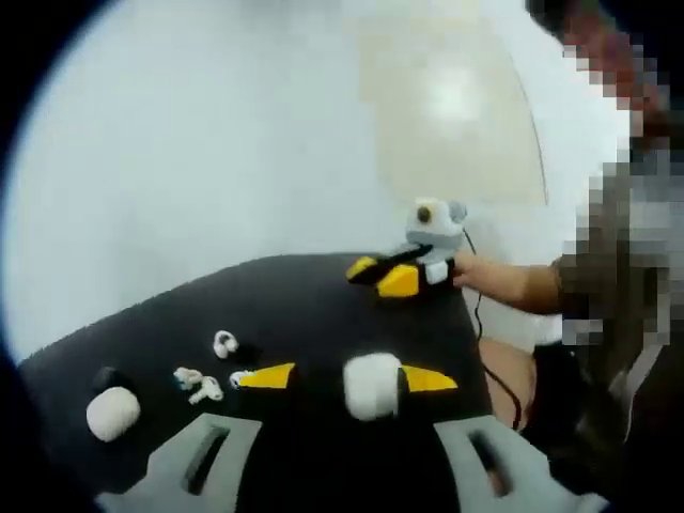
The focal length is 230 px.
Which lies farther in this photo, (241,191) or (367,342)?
(241,191)

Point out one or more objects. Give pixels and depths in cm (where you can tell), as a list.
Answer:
- black table [321, 299]: 35.5 cm
- white case [371, 385]

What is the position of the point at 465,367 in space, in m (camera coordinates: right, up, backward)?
(0.098, -0.088, -0.158)

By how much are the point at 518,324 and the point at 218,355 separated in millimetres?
870

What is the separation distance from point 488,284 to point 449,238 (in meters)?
0.108

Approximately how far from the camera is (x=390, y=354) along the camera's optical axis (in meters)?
0.196

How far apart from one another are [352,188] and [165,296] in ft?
2.099

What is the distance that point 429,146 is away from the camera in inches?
23.80

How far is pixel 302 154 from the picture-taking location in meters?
0.731

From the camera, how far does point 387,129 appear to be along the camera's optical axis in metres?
0.628

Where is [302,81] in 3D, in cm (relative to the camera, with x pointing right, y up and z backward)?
(-17.5, 69.0, -64.6)

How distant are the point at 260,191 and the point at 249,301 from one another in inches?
23.39

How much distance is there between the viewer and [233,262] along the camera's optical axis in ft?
2.410

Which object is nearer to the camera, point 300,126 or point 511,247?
point 511,247

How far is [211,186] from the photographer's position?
0.625 metres

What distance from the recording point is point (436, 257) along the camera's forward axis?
0.271 meters

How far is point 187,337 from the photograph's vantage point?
0.778 ft

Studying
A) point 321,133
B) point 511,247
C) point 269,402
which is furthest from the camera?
point 321,133
